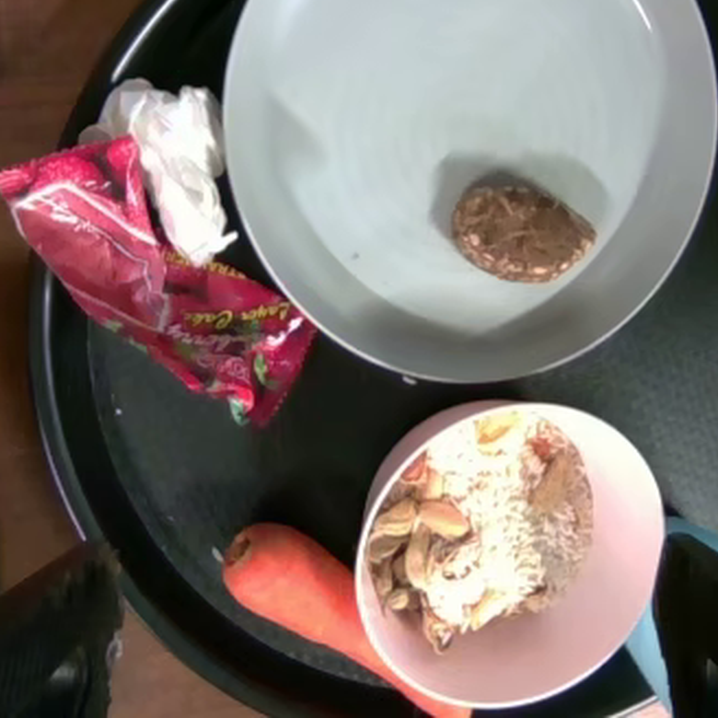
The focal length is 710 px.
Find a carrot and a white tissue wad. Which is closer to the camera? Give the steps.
Carrot: at (287, 578), depth: about 25.7 cm
White tissue wad: at (169, 123), depth: about 22.4 cm
Compare the depths: 22.4 < 25.7
Answer: white tissue wad
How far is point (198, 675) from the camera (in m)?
0.27
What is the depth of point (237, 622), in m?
0.29
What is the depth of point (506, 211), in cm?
25.8
